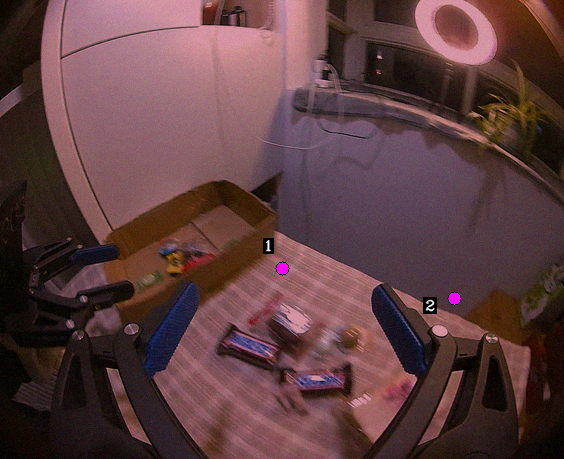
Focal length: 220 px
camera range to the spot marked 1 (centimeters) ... 32.2
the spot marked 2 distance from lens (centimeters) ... 62.2
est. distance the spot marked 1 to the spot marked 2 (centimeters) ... 77.5
